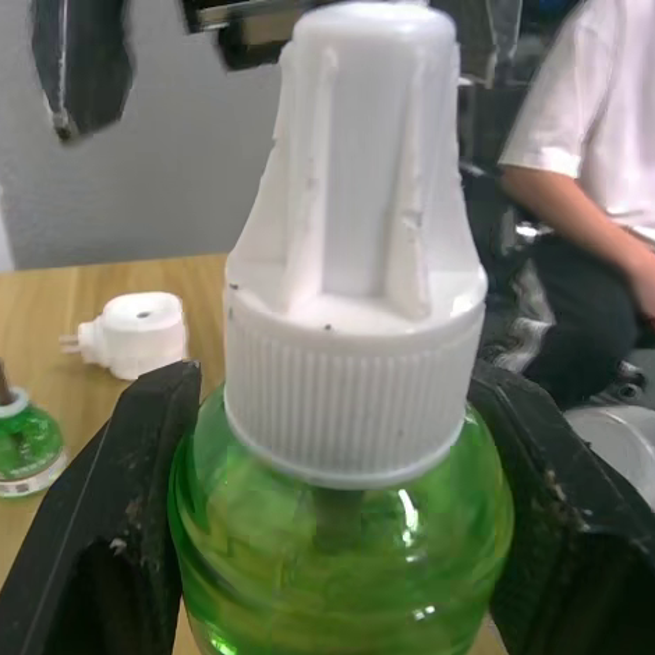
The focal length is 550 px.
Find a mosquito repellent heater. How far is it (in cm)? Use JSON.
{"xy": [134, 330], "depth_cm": 36.0}
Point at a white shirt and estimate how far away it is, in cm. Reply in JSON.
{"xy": [626, 133], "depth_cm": 88.3}
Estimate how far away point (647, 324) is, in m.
0.898
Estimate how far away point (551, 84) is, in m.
0.866
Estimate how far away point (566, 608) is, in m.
0.060
